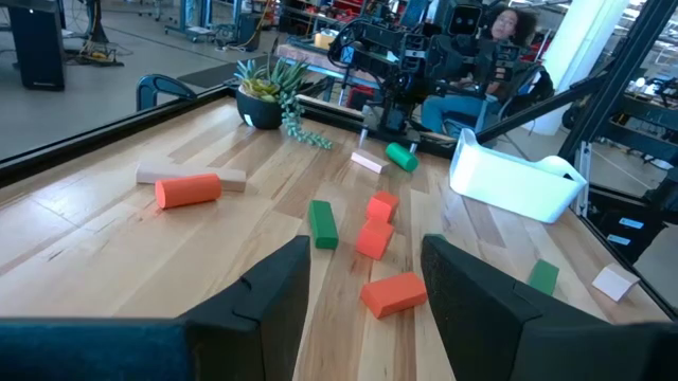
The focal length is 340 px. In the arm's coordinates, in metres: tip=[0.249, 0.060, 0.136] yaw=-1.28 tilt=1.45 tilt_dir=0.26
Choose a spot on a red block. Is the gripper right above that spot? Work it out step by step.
Red block: at (389, 295)
Spot straight below the gripper: below the image
Error right in the image ≈ 0.066 m
Error up in the image ≈ 0.142 m
Image right, in the arm's axes = (cos(yaw), sin(yaw)) = (cos(-1.28), sin(-1.28)) = (0.287, -0.958)
Image up, in the arm's axes = (-sin(yaw), cos(yaw)) = (0.958, 0.287)
Move = error right · image right + error up · image up = 0.066 · (0.287, -0.958) + 0.142 · (0.958, 0.287) = (0.155, -0.022) m
Target = tip + move = (0.249, 0.060) + (0.155, -0.022) = (0.404, 0.038) m
Distance to move = √(0.155² + (-0.022)²) = 0.157 m
Lined up (within 0.02 m)? 0.157 ≥ 0.02, so no
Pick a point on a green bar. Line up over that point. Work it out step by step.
Green bar: at (321, 217)
Spot straight below the gripper: below the image
Error right in the image ≈ -0.002 m
Error up in the image ≈ 0.248 m
Image right, in the arm's axes = (cos(yaw), sin(yaw)) = (cos(-1.28), sin(-1.28)) = (0.287, -0.958)
Image up, in the arm's axes = (-sin(yaw), cos(yaw)) = (0.958, 0.287)
Move = error right · image right + error up · image up = -0.002 · (0.287, -0.958) + 0.248 · (0.958, 0.287) = (0.237, 0.073) m
Target = tip + move = (0.249, 0.060) + (0.237, 0.073) = (0.486, 0.133) m
Distance to move = √(0.237² + 0.073²) = 0.248 m
Already lined up (within 0.02 m)? 0.248 ≥ 0.02, so no
